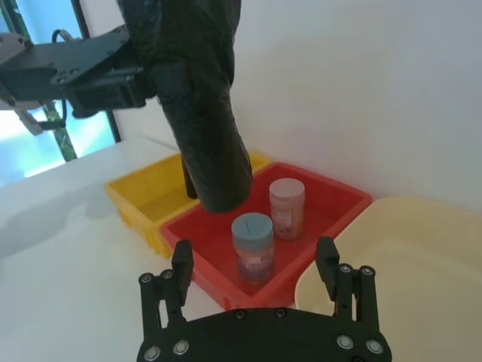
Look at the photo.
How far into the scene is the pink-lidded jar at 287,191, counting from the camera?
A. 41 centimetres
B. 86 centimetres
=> A.
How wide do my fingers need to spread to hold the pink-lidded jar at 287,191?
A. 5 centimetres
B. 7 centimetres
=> A.
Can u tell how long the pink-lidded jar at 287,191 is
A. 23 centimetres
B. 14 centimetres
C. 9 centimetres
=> C.
